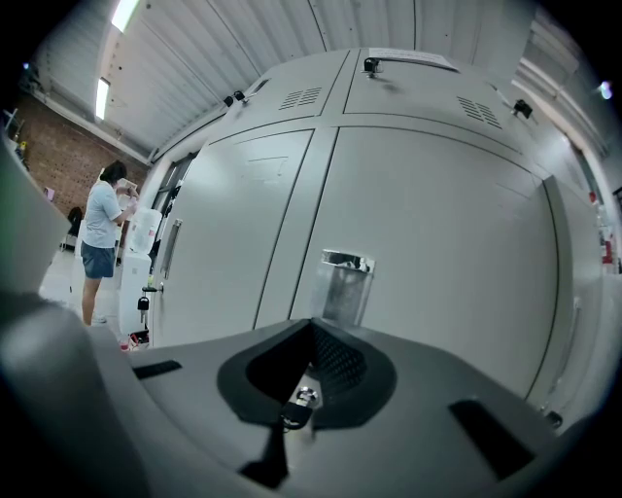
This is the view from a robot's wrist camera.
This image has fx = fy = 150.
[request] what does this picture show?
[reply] it's a fisheye view from a gripper facing grey metal cabinets with keys in their locks, with a person standing off to the left.
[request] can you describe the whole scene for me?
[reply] a wide-angle camera looks over a grey and black gripper at a bank of light grey cabinets with vents, handles and keys. on the left, someone in a light top and blue shorts stands by what looks like a water dispenser, with a brick wall behind. bright strip lights hang from a ridged white ceiling.
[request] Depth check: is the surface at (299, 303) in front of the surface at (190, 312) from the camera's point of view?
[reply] Yes.
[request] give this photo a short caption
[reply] gripper in front of grey lockers
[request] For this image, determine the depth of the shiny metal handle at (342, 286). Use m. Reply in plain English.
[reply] The shiny metal handle at (342, 286) sits about 0.106 metres away.
